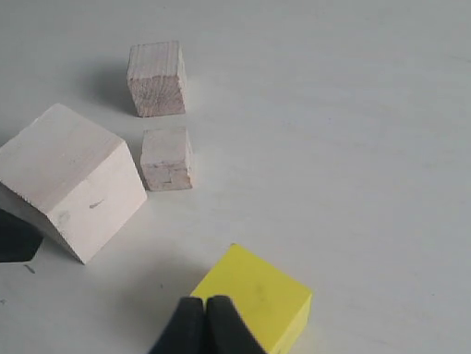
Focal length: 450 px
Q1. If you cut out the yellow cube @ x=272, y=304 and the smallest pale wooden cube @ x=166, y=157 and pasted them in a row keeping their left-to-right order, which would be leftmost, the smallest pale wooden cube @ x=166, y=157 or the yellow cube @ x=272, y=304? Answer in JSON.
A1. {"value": "the smallest pale wooden cube"}

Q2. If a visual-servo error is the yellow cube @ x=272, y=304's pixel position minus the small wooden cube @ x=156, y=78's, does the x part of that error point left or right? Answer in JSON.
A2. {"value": "right"}

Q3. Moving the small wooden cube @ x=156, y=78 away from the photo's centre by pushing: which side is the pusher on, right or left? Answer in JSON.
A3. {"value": "right"}

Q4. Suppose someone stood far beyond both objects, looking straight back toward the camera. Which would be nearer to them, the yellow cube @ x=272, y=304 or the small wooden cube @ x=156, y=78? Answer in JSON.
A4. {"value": "the small wooden cube"}

